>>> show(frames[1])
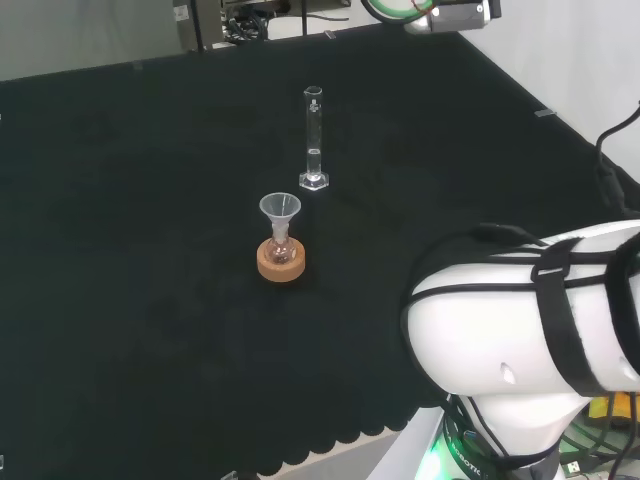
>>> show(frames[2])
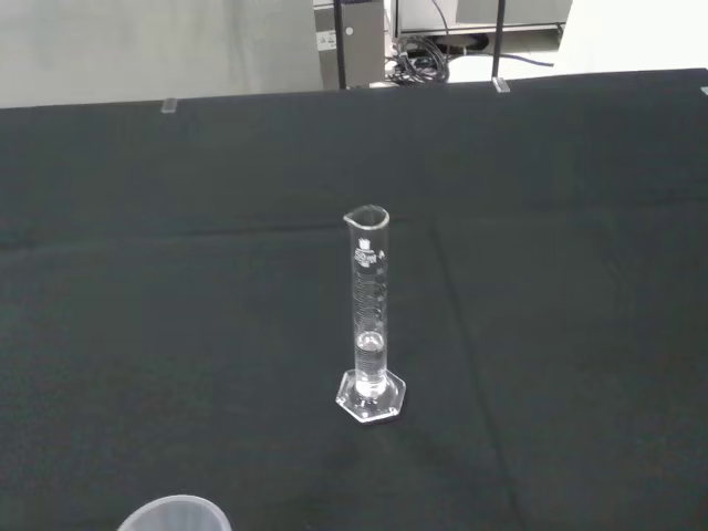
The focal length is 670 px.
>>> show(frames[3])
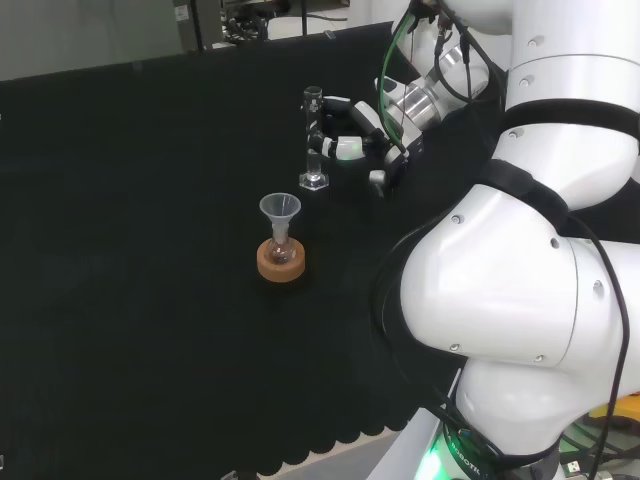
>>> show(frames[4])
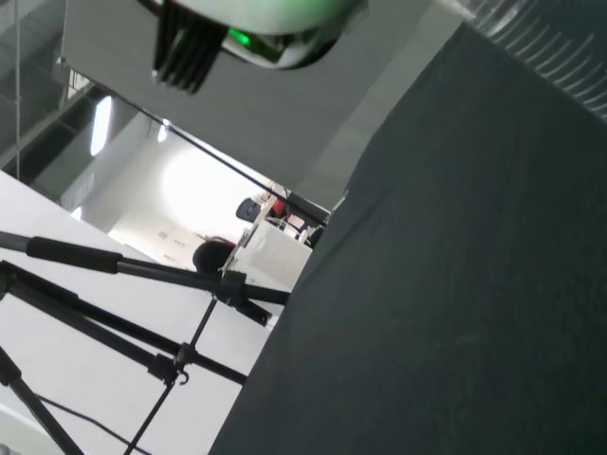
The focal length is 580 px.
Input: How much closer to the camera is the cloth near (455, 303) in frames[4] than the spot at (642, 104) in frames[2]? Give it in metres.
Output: 0.719 meters
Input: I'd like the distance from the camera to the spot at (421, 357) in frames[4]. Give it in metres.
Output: About 0.263 meters
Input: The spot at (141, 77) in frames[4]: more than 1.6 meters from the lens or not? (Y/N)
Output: Y
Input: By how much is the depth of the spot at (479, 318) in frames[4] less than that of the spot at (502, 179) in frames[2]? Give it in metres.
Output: 0.613 meters
